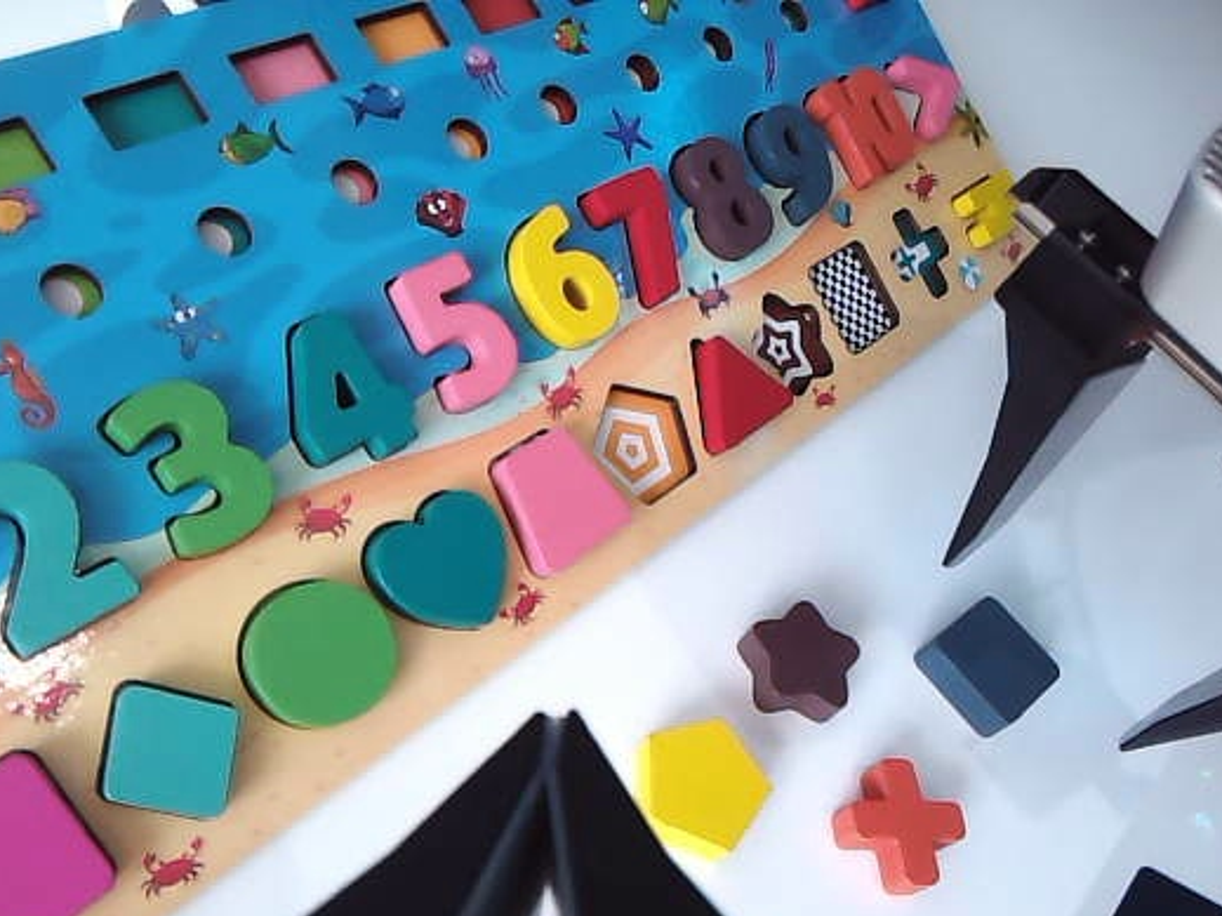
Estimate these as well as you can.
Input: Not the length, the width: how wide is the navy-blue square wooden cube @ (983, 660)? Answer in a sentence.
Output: In reality, the navy-blue square wooden cube @ (983, 660) is 0.032 m wide.
